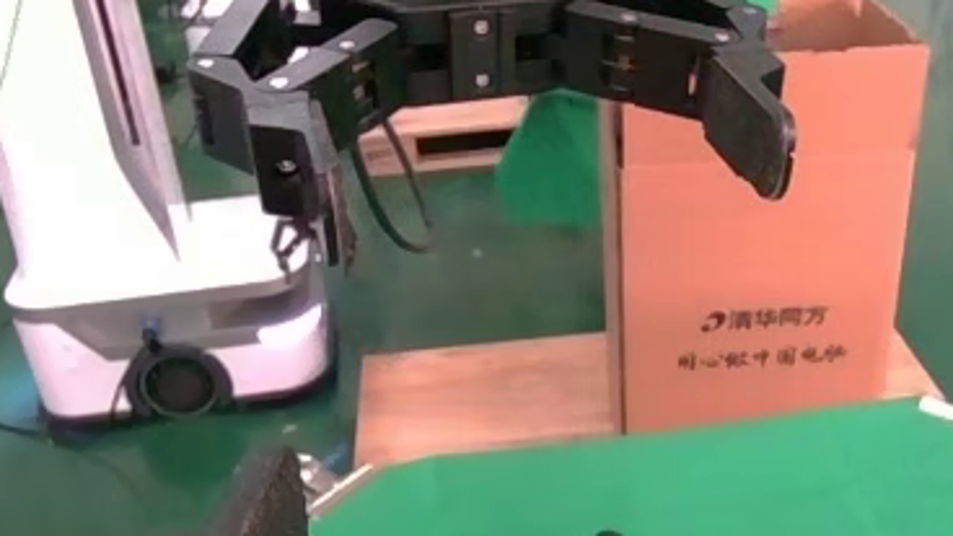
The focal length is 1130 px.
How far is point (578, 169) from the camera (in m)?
2.215
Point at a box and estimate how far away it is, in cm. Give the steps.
Location: (749, 280)
Endpoints: (610, 216), (908, 201)
Size in the image = sqrt((908 - 610)**2 + (216 - 201)**2) = 298 px
Real size ~ 40.2 cm
Depth = focal length * real size / size in the image = 1130 * 40.2 / 298 = 152.4 cm
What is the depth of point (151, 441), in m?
2.191
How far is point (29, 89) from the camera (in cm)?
192.4
